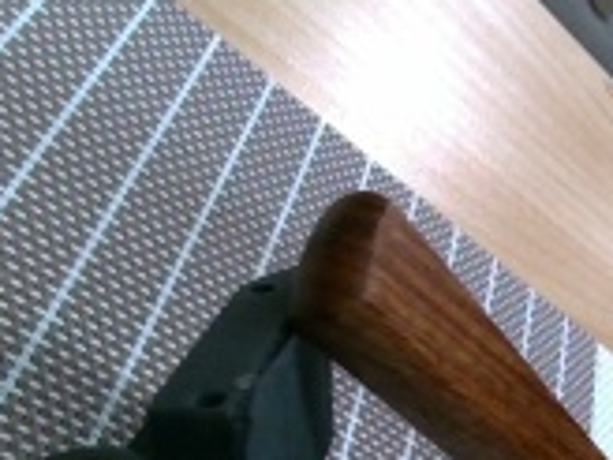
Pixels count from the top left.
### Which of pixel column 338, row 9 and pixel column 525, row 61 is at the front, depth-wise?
pixel column 338, row 9

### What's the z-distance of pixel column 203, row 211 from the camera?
about 0.15 m

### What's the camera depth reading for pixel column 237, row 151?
about 0.16 m

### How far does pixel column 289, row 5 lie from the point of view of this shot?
about 0.19 m

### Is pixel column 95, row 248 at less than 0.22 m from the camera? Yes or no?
yes

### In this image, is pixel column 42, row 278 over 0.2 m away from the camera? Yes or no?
no

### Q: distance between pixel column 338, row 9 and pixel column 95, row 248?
about 0.09 m

